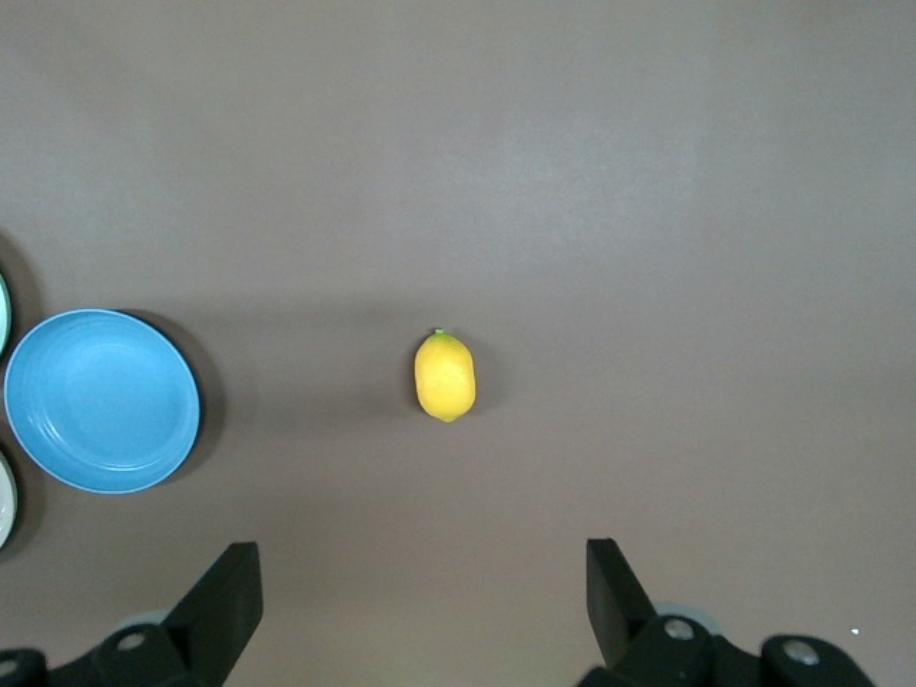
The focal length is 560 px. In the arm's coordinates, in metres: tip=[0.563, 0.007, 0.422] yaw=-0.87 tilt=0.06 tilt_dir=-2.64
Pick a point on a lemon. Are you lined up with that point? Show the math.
Lemon: pixel (444, 365)
Where the gripper would land: (450, 338)
Offset right in the image ≈ -0.007 m
Offset up in the image ≈ -0.023 m
Image right, in the arm's axes = (cos(yaw), sin(yaw)) = (cos(-0.87), sin(-0.87)) = (0.645, -0.764)
Image up, in the arm's axes = (-sin(yaw), cos(yaw)) = (0.764, 0.645)
Move = offset right × image right + offset up × image up = -0.007 × (0.645, -0.764) + (-0.023) × (0.764, 0.645) = (-0.022, -0.009) m
Target = tip + move = (0.563, 0.007) + (-0.022, -0.009) = (0.541, -0.002) m
Length of the move = √((-0.022)² + (-0.009)²) = 0.024 m
Lined up (within 0.02 m)? 0.024 ≥ 0.02, so no
